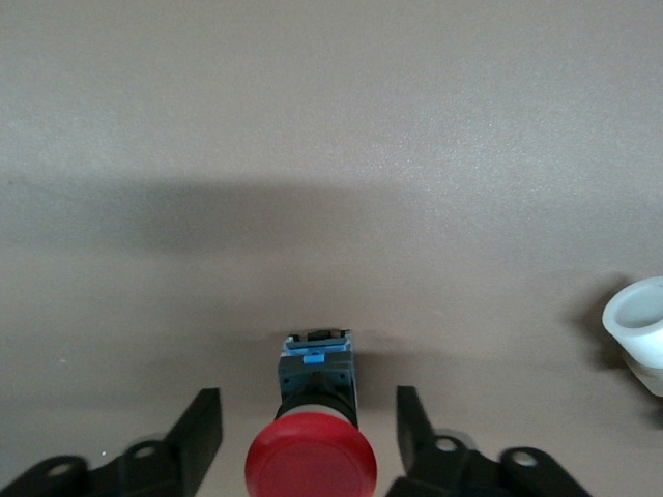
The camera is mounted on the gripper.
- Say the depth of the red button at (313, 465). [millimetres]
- 114mm
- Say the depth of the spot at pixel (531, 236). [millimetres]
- 180mm
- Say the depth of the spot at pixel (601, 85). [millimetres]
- 169mm
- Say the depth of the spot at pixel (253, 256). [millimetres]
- 183mm
